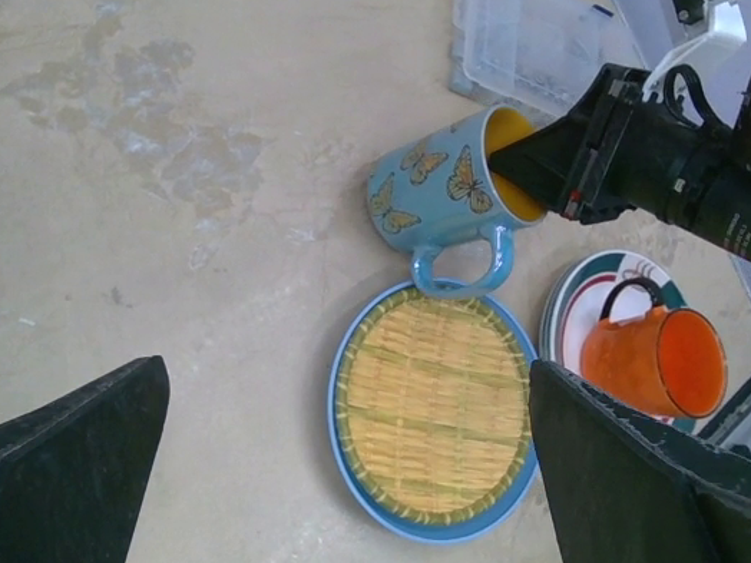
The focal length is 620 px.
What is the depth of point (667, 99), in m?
0.37
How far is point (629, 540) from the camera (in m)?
0.09
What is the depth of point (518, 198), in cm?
42.7
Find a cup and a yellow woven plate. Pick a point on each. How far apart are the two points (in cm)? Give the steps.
Cup: at (442, 204), depth ≈ 43.5 cm
Yellow woven plate: at (433, 366), depth ≈ 48.8 cm
Difference across the image ≈ 12.2 cm
Depth difference = 48.8 - 43.5 = 5.3 cm
Straight-line distance = √(difference across the image² + depth difference²) = √(12.2² + 5.3²) = 13.3 cm
